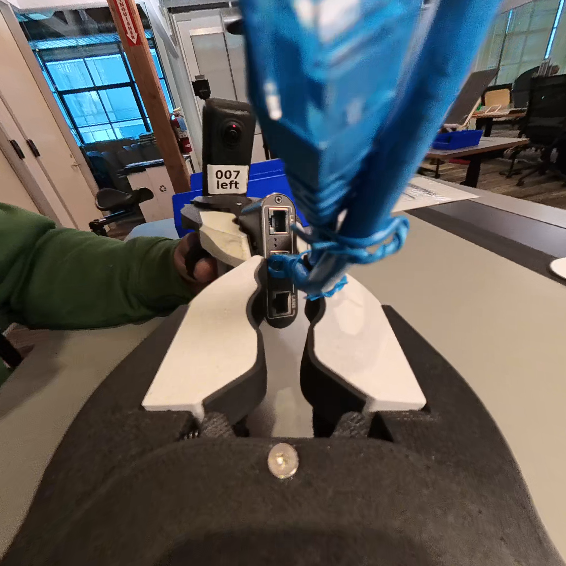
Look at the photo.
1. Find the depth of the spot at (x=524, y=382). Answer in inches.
approximately 7.4 inches
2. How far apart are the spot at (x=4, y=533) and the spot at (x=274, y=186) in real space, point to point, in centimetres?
approximately 44.5 centimetres
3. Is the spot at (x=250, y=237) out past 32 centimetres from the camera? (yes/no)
no
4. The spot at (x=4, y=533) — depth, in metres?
approximately 0.164 metres
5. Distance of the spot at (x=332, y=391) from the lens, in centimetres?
approximately 6.9 centimetres
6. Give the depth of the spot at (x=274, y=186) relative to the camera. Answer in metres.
approximately 0.446 metres
